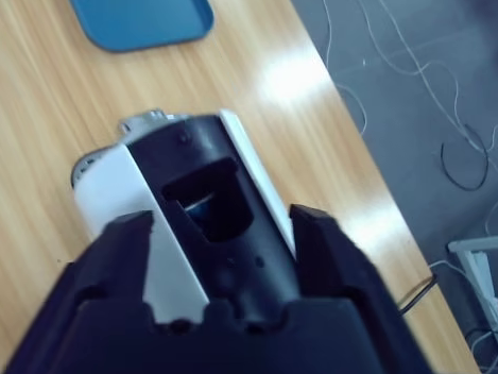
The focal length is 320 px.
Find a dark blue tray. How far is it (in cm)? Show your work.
Pixel: (131, 4)
Endpoints: (73, 6), (209, 6)
Apparent span = 209 - 73 = 136 px
Physical span ≈ 16.9 cm
Distance from the camera = focal length * physical span / apparent span = 320 * 16.9 / 136 = 39.8 cm
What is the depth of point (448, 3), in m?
2.005
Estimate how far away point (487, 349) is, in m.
1.577
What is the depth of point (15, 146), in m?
0.318
